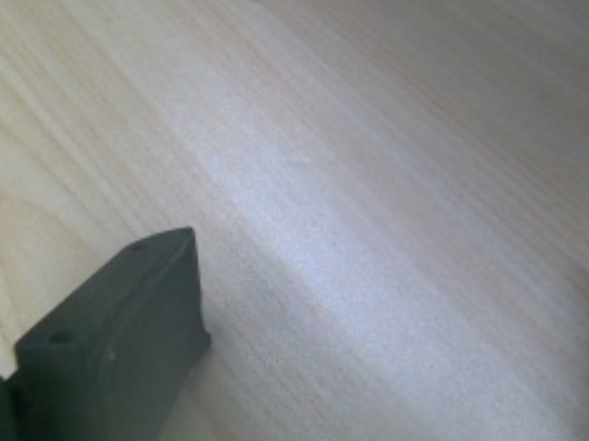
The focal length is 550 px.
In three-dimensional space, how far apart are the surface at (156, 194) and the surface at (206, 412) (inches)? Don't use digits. two inches
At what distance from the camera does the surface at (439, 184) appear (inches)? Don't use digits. five inches
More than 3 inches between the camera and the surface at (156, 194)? yes
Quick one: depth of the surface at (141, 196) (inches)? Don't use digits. five inches
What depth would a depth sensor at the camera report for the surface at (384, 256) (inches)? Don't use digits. four inches
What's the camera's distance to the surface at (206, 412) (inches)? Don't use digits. four inches
